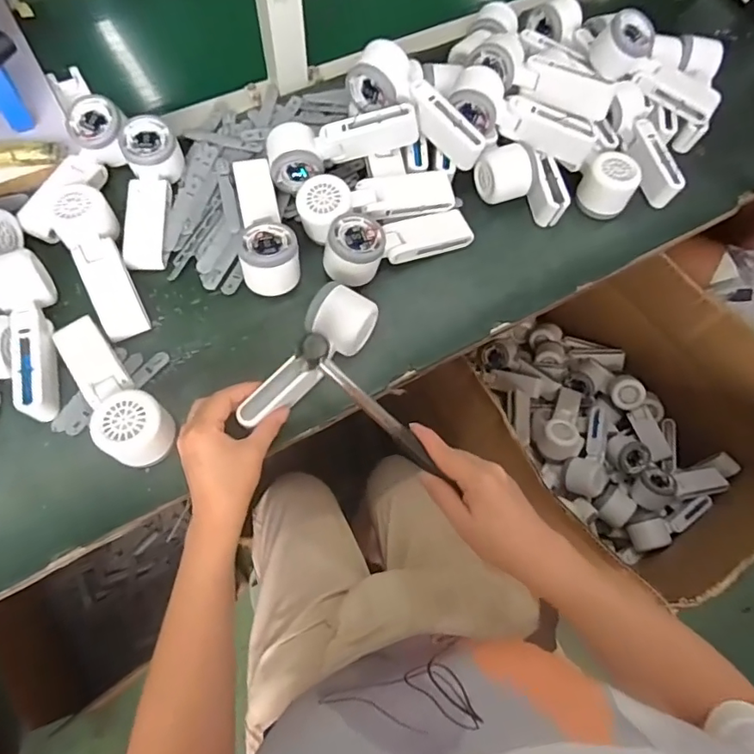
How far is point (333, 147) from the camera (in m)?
0.552
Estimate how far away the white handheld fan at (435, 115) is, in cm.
57.2
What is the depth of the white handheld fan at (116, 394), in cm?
47.6
